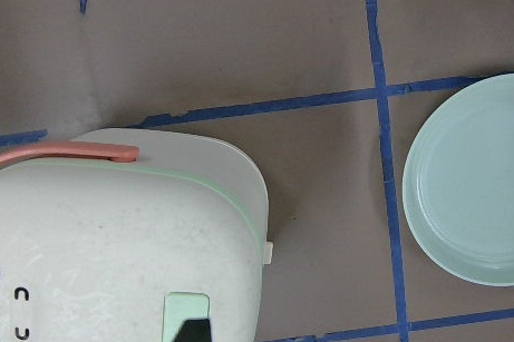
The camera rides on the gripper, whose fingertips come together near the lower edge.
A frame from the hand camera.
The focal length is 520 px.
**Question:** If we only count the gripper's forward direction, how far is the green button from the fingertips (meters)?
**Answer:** For the fingertips to be even with the green button, the arm must advance 0.138m.

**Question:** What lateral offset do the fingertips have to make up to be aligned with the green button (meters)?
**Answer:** The left/right displacement of the green button relative to the tool tip is 0.097m left.

